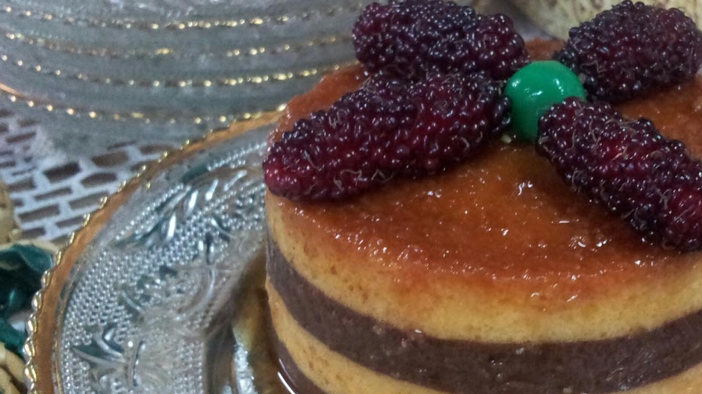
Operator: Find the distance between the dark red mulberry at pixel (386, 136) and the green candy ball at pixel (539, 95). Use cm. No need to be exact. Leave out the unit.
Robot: 3
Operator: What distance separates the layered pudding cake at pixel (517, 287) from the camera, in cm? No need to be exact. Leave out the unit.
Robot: 25
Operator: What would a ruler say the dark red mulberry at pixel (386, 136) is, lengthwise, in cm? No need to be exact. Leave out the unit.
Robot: 4
